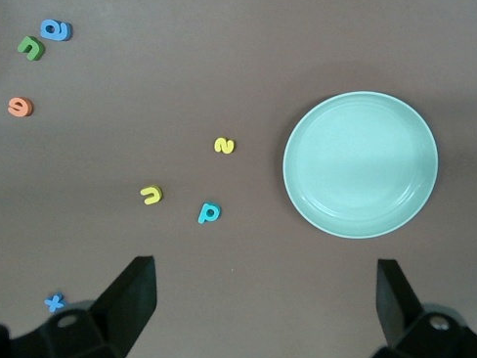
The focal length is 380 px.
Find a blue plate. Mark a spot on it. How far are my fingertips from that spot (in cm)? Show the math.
Where the fingertips would meet: pixel (269, 267), depth ≈ 16.4 cm
Blue plate: pixel (361, 156), depth ≈ 50.4 cm
Ahead = object depth − fingertip depth = 50.4 − 16.4 = 34.0 cm
Right of the fingertips ≈ 9.9 cm
Down from the fingertips ≈ -2.3 cm
Distance = √(ahead² + right² + down²) = √(34.0² + 9.9² + (-2.3)²) = 35.5 cm
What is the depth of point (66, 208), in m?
0.531
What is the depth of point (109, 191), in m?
0.524
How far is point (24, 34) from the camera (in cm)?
47.8
